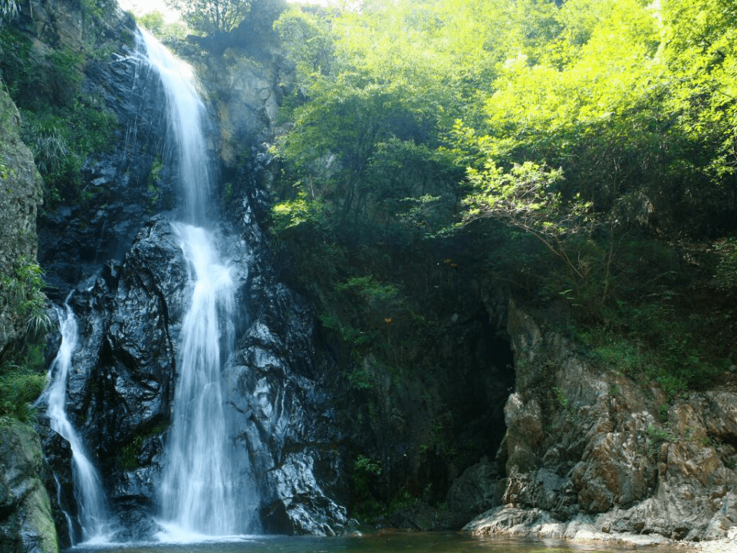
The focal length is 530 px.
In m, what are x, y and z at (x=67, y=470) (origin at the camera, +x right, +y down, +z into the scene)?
(-6.40, 4.13, 11.22)

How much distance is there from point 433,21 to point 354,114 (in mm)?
10399

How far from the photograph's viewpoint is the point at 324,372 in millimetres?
15365

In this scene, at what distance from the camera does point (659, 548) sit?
8.22 meters

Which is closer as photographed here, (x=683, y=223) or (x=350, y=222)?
(x=683, y=223)

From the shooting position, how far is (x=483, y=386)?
1609 cm

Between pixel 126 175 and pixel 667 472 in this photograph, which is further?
pixel 126 175

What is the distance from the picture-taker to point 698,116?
11.6 m

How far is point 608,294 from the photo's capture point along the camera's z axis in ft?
43.9

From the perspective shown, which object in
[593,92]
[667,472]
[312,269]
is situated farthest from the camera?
[312,269]

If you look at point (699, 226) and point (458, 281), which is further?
point (458, 281)

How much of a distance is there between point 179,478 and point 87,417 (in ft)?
9.25

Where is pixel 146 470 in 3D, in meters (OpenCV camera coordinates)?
(-5.23, 4.56, 12.41)

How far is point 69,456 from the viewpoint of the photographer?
11.4 m

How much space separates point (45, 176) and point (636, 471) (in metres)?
17.7

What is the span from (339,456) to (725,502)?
841 cm

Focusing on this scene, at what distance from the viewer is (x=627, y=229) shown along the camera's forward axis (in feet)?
47.0

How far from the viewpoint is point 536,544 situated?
9046 mm

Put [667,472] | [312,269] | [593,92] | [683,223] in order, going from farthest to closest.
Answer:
[312,269] > [683,223] > [593,92] > [667,472]

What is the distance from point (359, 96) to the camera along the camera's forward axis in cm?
1601

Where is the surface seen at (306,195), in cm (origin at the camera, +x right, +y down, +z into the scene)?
(-210, -275, 1791)

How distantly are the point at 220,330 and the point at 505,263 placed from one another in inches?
328

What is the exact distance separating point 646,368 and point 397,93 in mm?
10226
